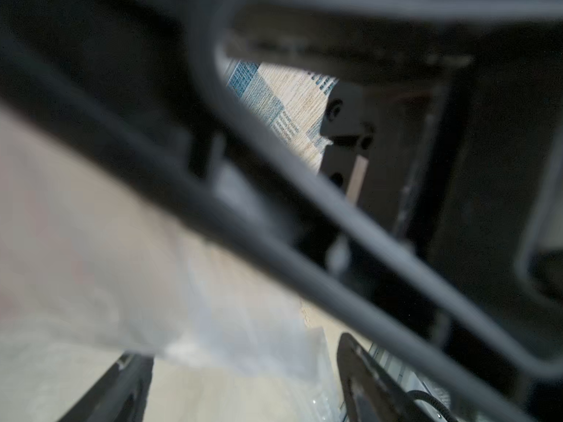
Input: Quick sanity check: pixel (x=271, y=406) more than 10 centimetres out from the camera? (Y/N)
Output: Y
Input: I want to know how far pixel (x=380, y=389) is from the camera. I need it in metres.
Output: 0.074 metres
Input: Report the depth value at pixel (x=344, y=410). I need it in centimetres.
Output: 33.3 centimetres
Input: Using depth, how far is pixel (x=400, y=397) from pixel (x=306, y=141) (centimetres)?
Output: 55.2 centimetres
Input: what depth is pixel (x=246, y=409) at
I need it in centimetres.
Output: 27.8 centimetres
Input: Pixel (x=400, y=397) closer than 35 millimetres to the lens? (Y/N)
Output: N
